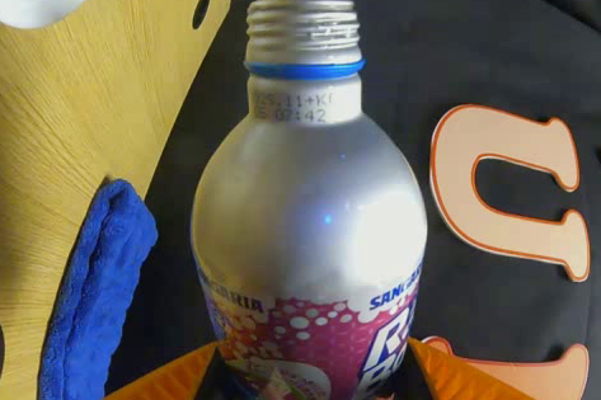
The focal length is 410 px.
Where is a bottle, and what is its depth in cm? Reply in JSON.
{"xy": [309, 200], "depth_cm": 7.7}
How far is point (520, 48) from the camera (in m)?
0.586
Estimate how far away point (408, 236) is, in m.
0.086
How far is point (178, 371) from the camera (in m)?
0.107
